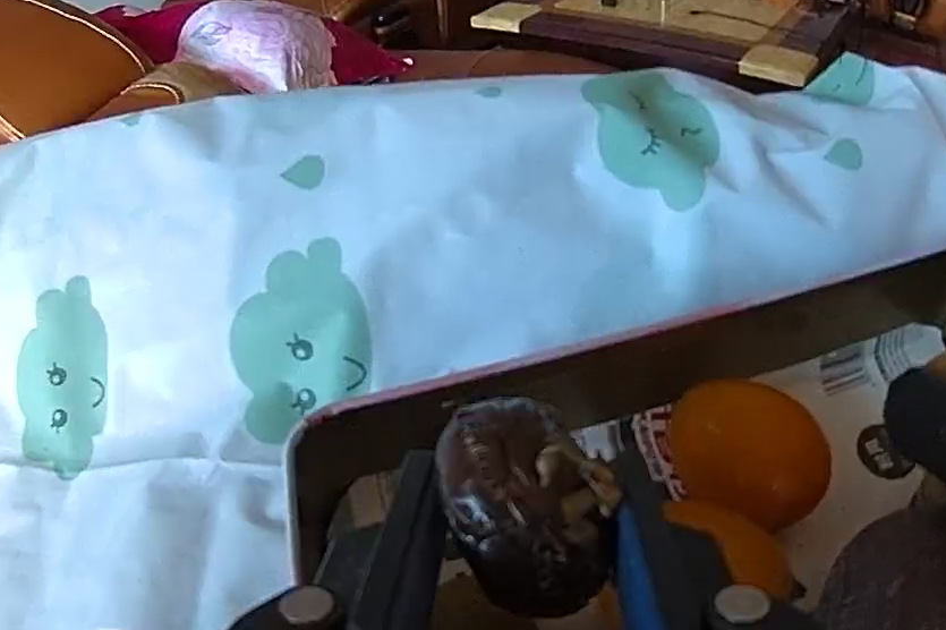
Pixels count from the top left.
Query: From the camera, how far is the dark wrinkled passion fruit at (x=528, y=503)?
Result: 10 cm from the camera.
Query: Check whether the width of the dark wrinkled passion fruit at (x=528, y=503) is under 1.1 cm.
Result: Nope
